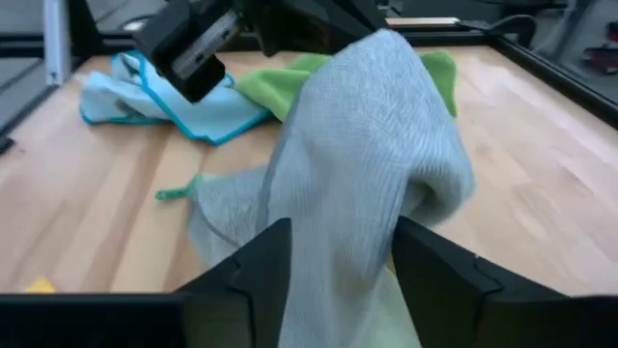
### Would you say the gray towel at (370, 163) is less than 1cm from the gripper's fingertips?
No.

